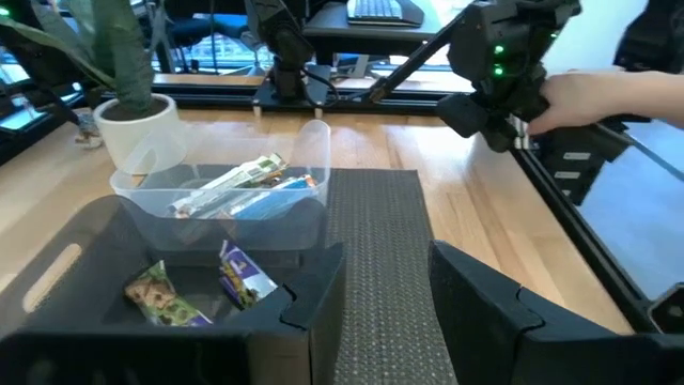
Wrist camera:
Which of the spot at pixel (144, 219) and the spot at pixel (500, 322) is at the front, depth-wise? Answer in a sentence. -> It looks like the spot at pixel (500, 322) is nearer.
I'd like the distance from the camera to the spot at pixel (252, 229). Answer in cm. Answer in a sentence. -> It's about 31.5 centimetres away.
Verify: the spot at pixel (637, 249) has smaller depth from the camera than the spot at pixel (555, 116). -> No.
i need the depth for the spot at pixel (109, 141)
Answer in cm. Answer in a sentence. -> The spot at pixel (109, 141) sits about 43.4 centimetres away.
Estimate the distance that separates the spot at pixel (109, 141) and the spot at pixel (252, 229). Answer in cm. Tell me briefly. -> Around 26.4 centimetres, point to point.
